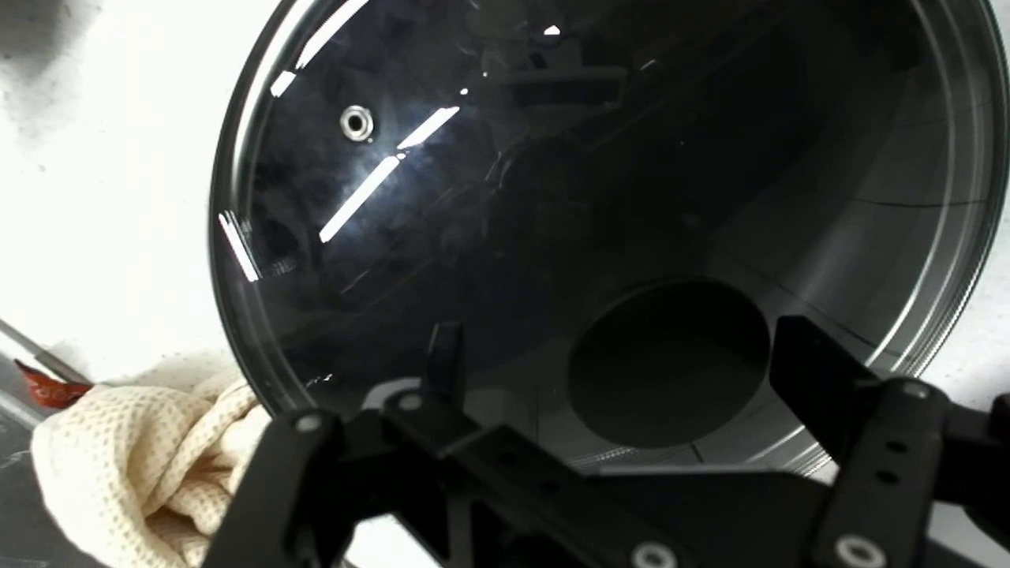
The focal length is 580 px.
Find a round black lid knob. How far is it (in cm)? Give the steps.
Location: (669, 362)
Opposite edges: (575, 412), (764, 317)
Apparent size = √((764 - 575)² + (412 - 317)²) = 212 px
Actual size ≈ 5.7 cm
Depth = focal length × actual size / apparent size = 580 × 5.7 / 212 = 15.6 cm
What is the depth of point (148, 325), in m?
0.270
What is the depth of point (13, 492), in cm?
37.4
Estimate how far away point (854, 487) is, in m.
0.080
